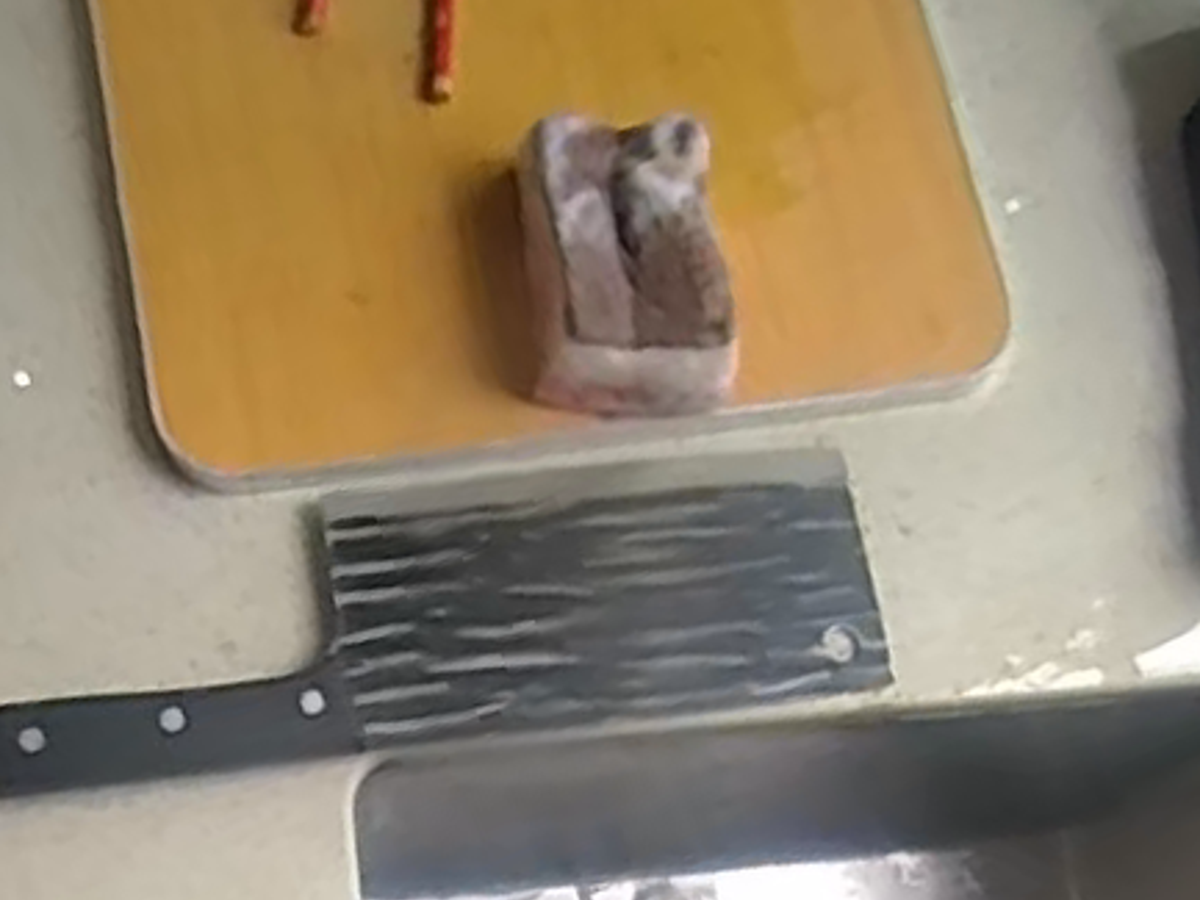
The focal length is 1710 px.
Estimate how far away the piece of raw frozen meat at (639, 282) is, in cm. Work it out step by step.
Edges: (627, 126), (626, 418)
Actual span ≈ 9.6 cm
Span in the image = sqrt((627 - 626)^2 + (418 - 126)^2) = 292 px
Depth = focal length * actual span / span in the image = 1710 * 9.6 / 292 = 56.2 cm
